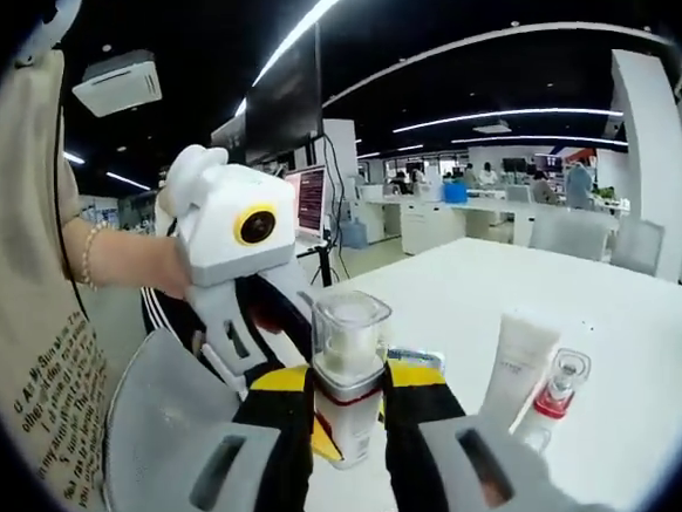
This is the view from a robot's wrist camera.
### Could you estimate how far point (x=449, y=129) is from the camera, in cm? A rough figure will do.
460 centimeters

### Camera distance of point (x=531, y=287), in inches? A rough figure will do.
21 inches

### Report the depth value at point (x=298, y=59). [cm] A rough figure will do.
51 centimeters

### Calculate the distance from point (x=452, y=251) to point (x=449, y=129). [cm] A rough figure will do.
498 centimeters

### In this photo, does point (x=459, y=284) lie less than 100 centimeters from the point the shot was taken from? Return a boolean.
True

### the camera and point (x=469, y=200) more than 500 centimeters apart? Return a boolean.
False

